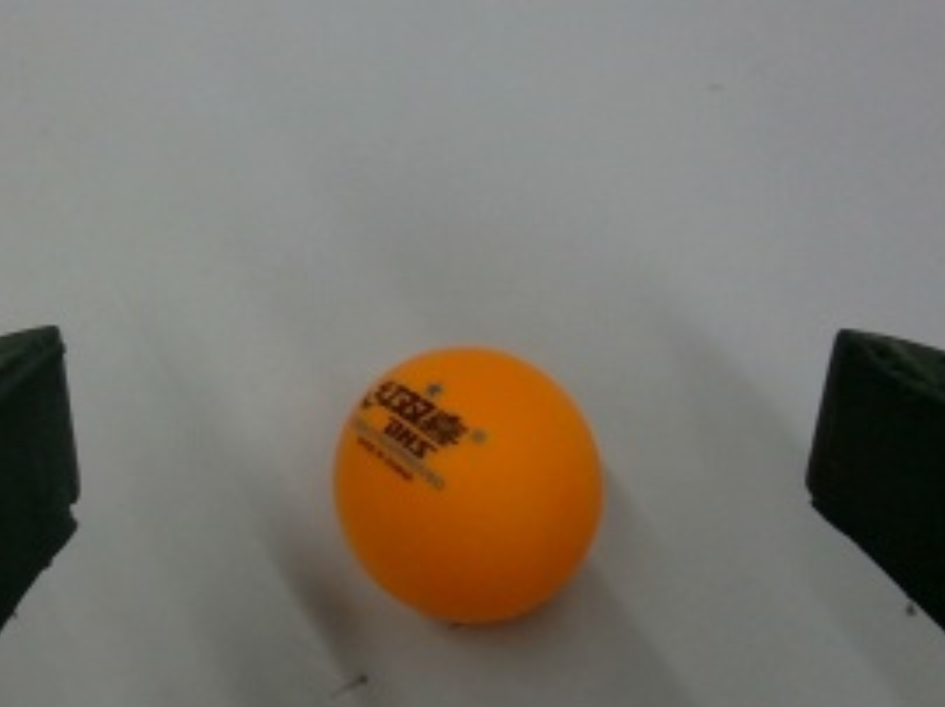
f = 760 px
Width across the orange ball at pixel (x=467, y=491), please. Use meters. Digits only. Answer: 0.036
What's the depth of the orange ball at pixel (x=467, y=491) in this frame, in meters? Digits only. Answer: 0.094
